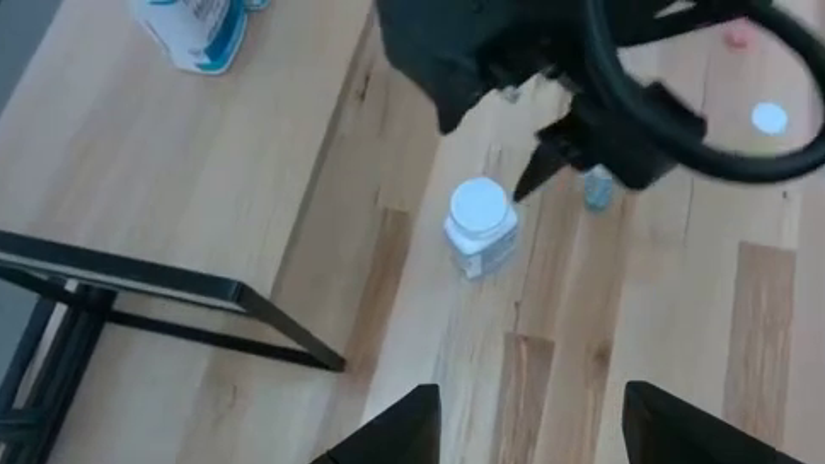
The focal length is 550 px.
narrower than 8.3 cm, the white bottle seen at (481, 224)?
Yes
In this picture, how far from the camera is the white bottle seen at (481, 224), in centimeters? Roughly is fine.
Somewhere near 37 cm.
